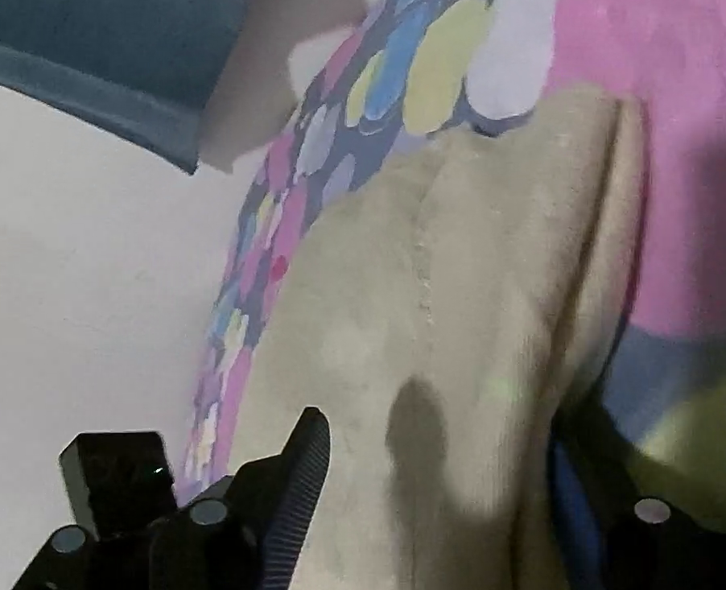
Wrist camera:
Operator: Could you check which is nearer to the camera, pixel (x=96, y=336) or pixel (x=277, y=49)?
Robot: pixel (x=277, y=49)
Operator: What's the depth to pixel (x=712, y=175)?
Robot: about 9.1 cm
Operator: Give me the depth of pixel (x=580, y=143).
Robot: about 12.1 cm
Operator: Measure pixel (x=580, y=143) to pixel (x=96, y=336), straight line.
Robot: about 141.7 cm
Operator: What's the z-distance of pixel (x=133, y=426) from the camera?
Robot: about 123.4 cm
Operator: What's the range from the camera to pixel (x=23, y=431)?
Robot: about 111.3 cm
